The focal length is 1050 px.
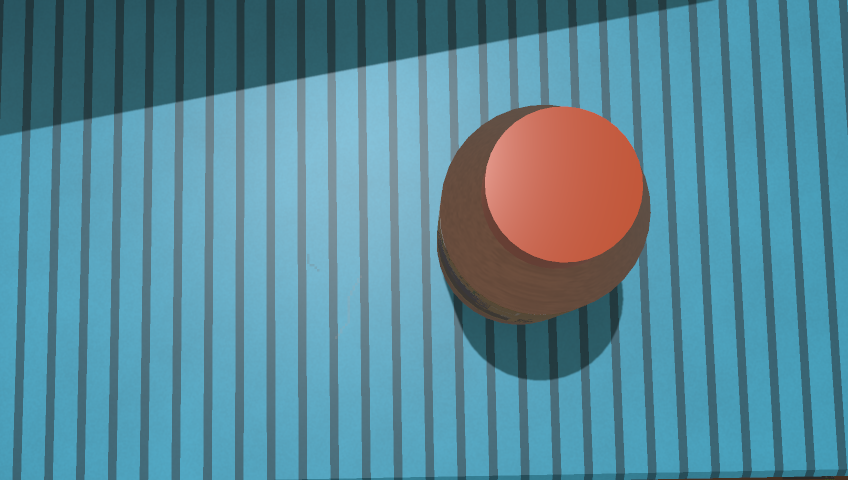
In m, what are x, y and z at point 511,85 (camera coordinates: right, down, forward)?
(0.025, -0.044, 0.301)

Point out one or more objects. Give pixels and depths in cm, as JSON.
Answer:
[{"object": "bottle", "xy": [541, 214], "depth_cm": 19.8}]

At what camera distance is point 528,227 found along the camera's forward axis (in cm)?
19.7

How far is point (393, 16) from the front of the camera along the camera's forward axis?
304 millimetres

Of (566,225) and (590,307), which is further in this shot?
(590,307)

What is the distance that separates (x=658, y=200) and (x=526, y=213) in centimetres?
11.0

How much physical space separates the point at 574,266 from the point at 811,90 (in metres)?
0.130

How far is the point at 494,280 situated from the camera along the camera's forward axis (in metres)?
0.221

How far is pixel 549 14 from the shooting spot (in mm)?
304

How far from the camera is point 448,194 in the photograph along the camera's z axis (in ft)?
0.740

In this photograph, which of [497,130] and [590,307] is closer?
[497,130]

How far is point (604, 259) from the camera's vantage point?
0.214m

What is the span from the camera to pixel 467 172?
0.723 ft

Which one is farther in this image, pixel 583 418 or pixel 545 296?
pixel 583 418

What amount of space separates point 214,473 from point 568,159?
0.147 metres

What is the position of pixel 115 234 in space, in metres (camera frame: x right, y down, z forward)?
(-0.087, -0.002, 0.296)

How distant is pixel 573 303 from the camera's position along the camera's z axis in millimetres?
224
